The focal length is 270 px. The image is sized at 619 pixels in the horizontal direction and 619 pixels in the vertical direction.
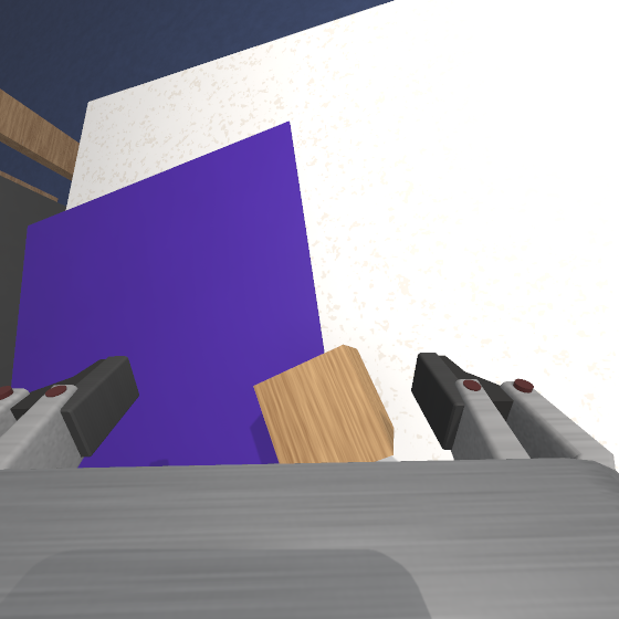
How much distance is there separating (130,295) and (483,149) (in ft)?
0.942

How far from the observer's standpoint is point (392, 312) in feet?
0.567

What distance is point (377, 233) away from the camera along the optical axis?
185 millimetres

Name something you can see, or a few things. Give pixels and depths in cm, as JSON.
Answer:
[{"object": "block", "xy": [326, 411], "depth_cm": 12.4}]

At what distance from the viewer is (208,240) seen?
224mm

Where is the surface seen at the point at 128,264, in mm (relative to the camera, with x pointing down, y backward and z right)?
(-40, -246, -162)

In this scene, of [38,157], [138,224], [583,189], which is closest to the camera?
[583,189]

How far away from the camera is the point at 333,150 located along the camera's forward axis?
0.206m

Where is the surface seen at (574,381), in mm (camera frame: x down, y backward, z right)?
(37, -140, 135)

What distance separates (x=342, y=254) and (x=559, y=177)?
0.132m

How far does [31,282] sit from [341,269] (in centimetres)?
32.1

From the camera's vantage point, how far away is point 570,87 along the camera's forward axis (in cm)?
16.5

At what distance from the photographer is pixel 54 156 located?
106.1 cm

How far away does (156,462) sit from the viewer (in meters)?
0.202

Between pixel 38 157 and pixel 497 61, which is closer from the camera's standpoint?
pixel 497 61

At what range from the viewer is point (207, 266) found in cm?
22.0

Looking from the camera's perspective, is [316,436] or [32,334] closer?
[316,436]

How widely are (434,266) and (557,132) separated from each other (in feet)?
0.347
